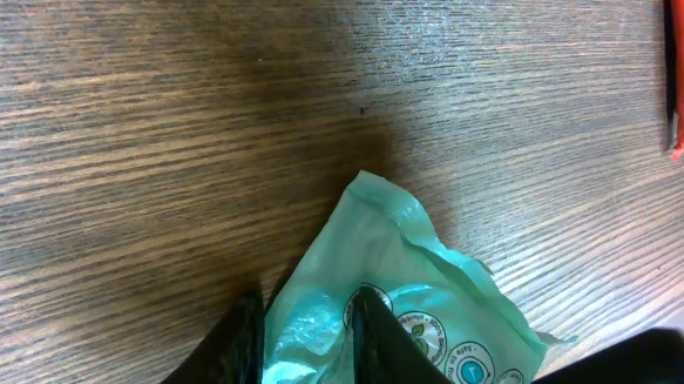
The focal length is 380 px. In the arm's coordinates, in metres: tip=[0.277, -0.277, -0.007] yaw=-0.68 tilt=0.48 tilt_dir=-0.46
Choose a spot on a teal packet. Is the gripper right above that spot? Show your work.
Teal packet: pixel (377, 249)
Spot straight below the gripper: (305, 308)
Gap right in the image ~ 0.020 m
Gap up in the image ~ 0.011 m
Image right, in the arm's axes = (cos(yaw), sin(yaw)) = (cos(-0.68), sin(-0.68)) = (0.778, -0.629)
Image up, in the arm's axes = (-sin(yaw), cos(yaw)) = (0.629, 0.778)
Move = gap right * image right + gap up * image up = 0.020 * (0.778, -0.629) + 0.011 * (0.629, 0.778) = (0.022, -0.004) m
New position = tip + move = (0.277, -0.277) + (0.022, -0.004) = (0.299, -0.281) m
Distance to move = sqrt(0.022**2 + (-0.004)**2) = 0.022 m
Lined up (within 0.02 m)? 0.022 >= 0.02, so no
